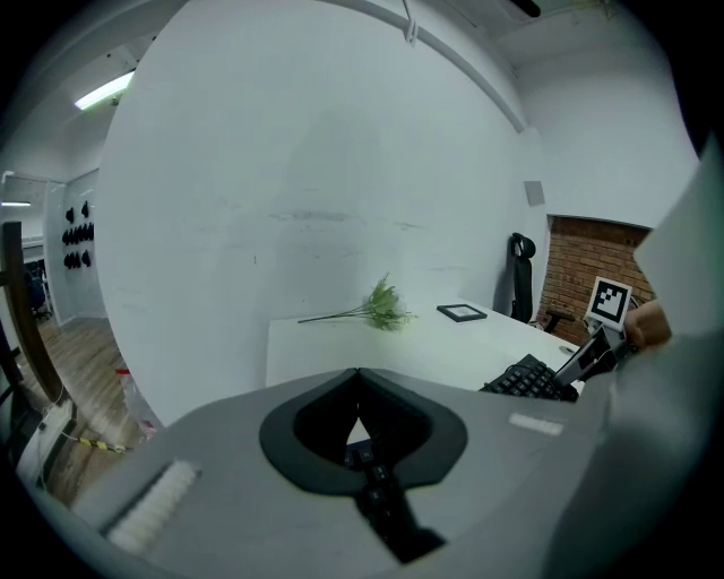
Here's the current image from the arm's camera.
Assess if the surface at x=387, y=192 is at a larger distance from the camera than the surface at x=258, y=161. True or false?
true
I'm trying to figure out how much farther back the surface at x=413, y=316 is than the surface at x=222, y=325. Any idea, in cm?
Approximately 14.9 centimetres.
How far back from the lens is the surface at x=405, y=371, in cm?
Roughly 30.3 centimetres from the viewpoint.
Depth reading at the surface at x=381, y=244, in cm?
It's 53.3 centimetres away.
What's the distance from my viewpoint to the surface at x=482, y=240, in cm?
77.4 centimetres.
